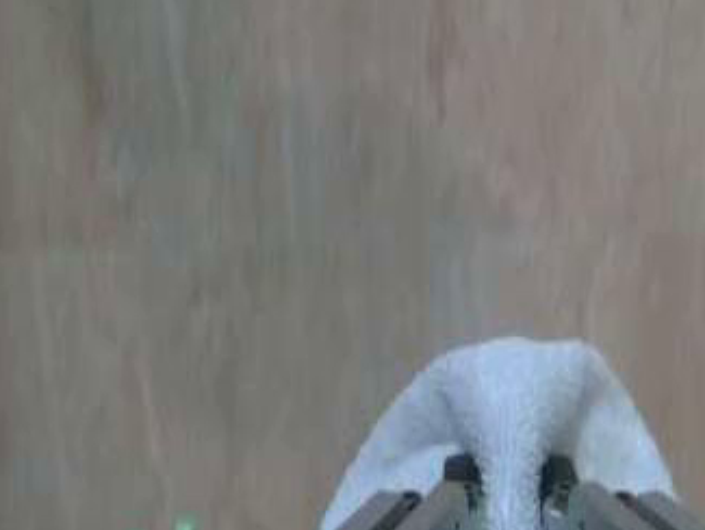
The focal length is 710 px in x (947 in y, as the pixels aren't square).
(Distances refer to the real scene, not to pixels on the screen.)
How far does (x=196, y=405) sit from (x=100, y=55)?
0.424 ft

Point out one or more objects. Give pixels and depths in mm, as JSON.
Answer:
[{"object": "towel", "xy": [497, 383], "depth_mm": 202}]

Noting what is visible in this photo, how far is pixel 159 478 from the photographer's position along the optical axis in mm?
372

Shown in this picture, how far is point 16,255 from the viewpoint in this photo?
0.354 metres

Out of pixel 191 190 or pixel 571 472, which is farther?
pixel 191 190

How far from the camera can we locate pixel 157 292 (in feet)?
1.147

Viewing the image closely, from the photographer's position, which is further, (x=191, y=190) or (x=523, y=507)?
(x=191, y=190)

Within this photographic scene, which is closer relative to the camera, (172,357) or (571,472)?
(571,472)

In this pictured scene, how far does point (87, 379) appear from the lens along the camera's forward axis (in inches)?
14.34

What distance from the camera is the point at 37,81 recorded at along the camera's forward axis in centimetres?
33.4

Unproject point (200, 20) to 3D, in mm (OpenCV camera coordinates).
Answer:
(-64, -80, 318)

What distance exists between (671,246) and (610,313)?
0.038m

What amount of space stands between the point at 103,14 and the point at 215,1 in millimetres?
49

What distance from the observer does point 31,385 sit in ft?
1.210

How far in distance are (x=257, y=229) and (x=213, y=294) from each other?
0.033 m

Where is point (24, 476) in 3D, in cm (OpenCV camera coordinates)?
(-16.0, 7.9, 38.1)

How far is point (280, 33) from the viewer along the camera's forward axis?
12.38 inches

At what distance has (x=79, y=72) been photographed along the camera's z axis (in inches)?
13.02
